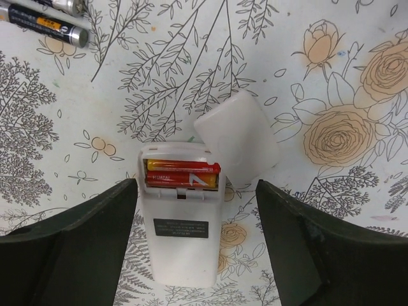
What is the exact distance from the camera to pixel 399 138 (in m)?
0.14

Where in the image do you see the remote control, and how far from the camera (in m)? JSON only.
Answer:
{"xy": [180, 245], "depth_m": 0.179}

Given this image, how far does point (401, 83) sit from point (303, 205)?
0.09m

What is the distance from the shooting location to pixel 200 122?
0.456 feet

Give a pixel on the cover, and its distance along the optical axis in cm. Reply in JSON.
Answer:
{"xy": [237, 136], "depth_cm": 14.2}

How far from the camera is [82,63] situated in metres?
0.13

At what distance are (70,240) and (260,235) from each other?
153 mm

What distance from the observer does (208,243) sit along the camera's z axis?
176mm

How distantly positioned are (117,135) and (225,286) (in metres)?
0.18

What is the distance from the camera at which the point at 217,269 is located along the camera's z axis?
0.19 m

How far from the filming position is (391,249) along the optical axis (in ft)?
0.15

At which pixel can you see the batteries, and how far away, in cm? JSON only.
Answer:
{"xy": [183, 177], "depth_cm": 15.2}

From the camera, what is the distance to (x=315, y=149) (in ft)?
0.49

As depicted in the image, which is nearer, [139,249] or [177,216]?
[177,216]

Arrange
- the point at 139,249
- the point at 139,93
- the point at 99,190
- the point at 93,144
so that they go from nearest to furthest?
1. the point at 139,93
2. the point at 93,144
3. the point at 99,190
4. the point at 139,249

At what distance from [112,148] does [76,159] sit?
28 mm

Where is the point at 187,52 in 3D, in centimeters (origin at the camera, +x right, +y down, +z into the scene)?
(-0.6, -5.2, 12.6)

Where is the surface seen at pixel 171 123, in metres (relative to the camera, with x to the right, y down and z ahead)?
(-0.016, -0.018, 0.148)

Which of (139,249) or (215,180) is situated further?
(139,249)

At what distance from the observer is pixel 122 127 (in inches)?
5.97
